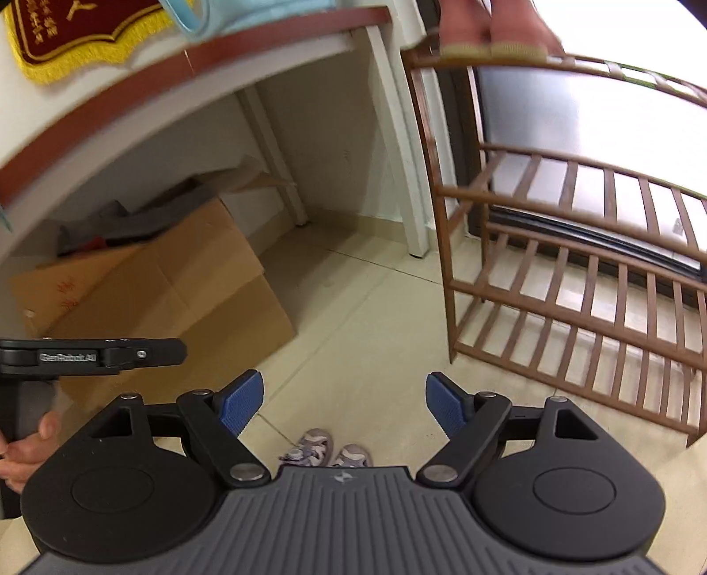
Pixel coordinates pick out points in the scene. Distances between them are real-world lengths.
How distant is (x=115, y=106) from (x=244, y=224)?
0.99 meters

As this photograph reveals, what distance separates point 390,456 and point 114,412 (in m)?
0.68

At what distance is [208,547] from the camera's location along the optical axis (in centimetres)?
3.5

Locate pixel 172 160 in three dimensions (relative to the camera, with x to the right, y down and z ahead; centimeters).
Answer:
(-59.8, -47.6, 96.5)

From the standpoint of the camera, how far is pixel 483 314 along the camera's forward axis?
0.84 metres

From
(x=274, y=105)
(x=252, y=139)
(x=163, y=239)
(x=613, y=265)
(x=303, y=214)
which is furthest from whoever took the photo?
(x=303, y=214)

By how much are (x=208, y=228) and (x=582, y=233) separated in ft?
3.30

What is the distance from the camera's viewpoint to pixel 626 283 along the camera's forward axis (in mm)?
475

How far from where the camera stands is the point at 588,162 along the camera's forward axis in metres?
0.44

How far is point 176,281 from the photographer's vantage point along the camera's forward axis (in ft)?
2.06

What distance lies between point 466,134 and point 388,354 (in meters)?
0.65

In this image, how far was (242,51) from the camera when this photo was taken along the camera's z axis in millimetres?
408

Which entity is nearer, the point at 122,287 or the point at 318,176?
the point at 122,287

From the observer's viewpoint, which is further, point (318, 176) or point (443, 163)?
point (318, 176)

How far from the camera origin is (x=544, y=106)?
600 mm

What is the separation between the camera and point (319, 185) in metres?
1.21

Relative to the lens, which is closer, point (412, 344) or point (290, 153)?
point (412, 344)

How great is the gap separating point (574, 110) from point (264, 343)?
1035mm

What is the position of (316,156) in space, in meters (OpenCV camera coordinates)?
(-0.100, -0.504, 1.100)

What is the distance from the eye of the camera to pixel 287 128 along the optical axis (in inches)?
42.23

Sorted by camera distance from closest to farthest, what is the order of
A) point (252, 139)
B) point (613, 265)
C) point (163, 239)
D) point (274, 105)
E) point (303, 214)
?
point (163, 239), point (613, 265), point (274, 105), point (252, 139), point (303, 214)

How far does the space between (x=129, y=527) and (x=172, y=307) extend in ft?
2.24

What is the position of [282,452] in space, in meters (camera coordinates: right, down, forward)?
(-0.150, 0.374, 0.724)
